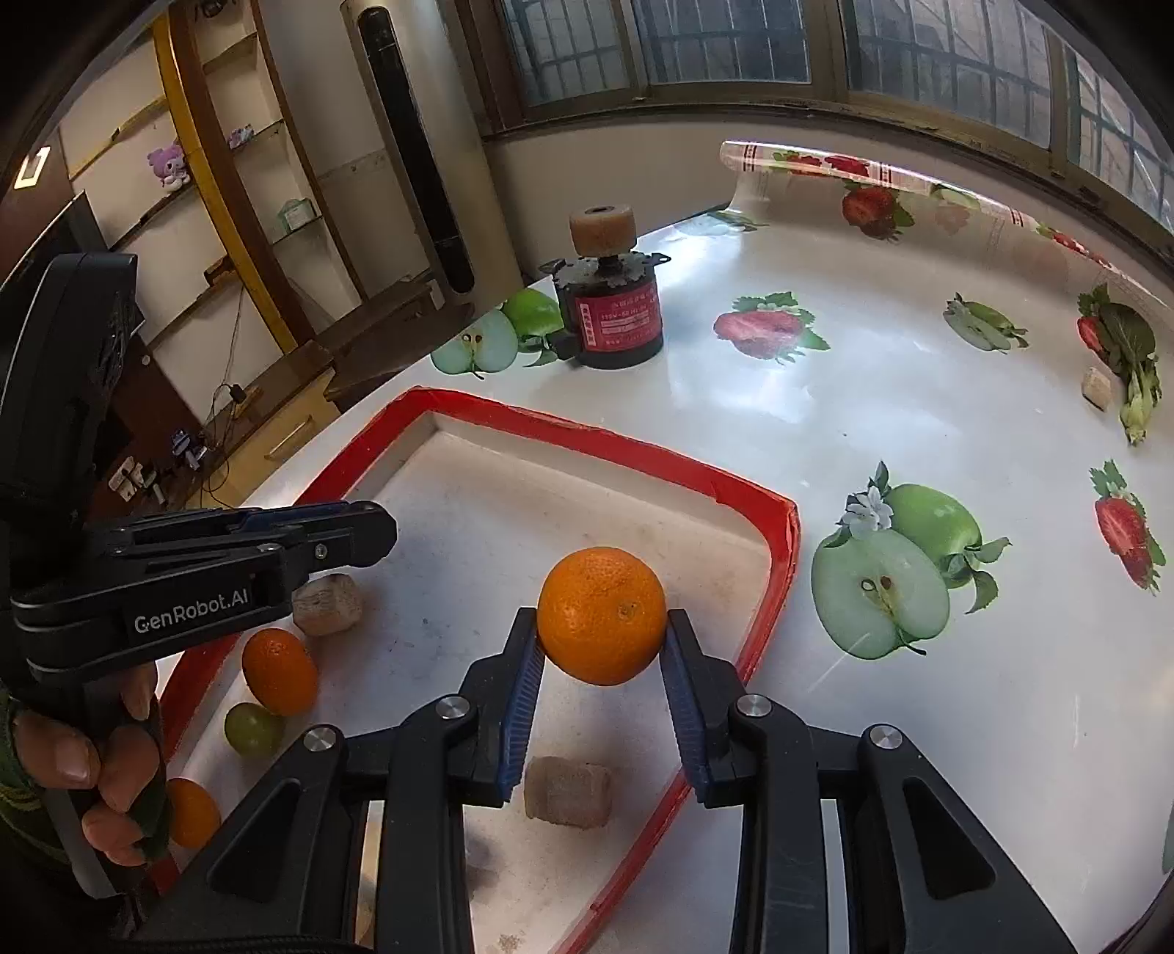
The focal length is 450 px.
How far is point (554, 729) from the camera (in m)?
0.135
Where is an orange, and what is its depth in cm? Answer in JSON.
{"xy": [603, 613], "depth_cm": 10.4}
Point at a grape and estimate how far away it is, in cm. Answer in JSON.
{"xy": [253, 725], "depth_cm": 12.6}
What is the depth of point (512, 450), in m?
0.214
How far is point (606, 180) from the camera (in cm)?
129.0
